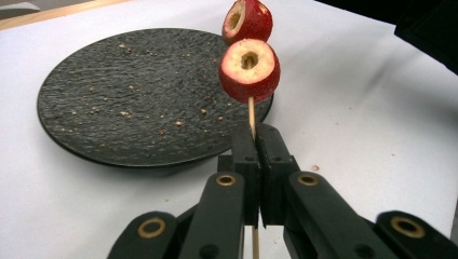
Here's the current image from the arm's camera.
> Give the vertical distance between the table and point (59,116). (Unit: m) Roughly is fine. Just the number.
0.02
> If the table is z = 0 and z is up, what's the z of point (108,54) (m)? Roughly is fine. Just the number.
0.02
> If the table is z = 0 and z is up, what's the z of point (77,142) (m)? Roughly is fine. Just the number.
0.02
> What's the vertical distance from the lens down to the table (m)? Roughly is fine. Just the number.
0.16
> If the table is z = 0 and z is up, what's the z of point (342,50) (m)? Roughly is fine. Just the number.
0.00
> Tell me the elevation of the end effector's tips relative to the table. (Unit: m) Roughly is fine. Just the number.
0.07
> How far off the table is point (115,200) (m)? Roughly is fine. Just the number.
0.00
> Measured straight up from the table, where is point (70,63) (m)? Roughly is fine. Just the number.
0.02
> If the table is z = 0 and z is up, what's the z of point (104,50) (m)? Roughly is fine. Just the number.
0.02
